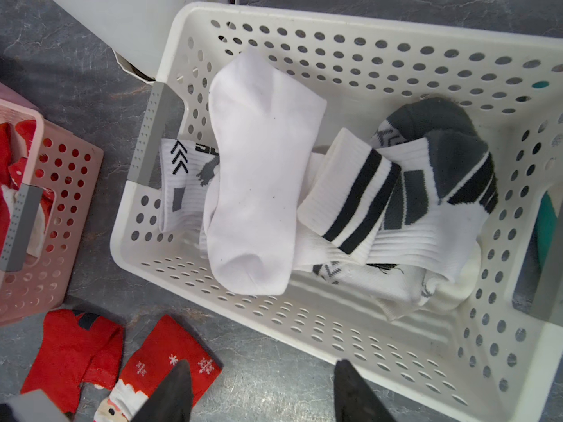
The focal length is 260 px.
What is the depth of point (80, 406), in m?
0.308
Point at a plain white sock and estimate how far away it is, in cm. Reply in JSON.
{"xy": [267, 113], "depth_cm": 20.0}
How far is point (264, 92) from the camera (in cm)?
19.8
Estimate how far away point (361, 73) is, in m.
0.214
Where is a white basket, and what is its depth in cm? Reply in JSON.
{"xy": [544, 93], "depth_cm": 17.4}
